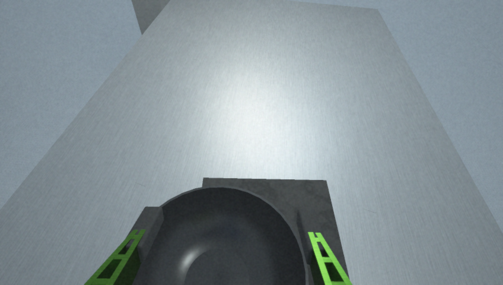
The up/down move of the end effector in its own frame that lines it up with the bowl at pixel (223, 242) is 16 cm down.
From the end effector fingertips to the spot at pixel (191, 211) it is 20 cm.
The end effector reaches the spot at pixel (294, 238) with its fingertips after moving 6 cm to the right, 12 cm down and 10 cm forward.
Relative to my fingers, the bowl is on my left.
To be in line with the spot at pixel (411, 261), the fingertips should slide 23 cm to the right.
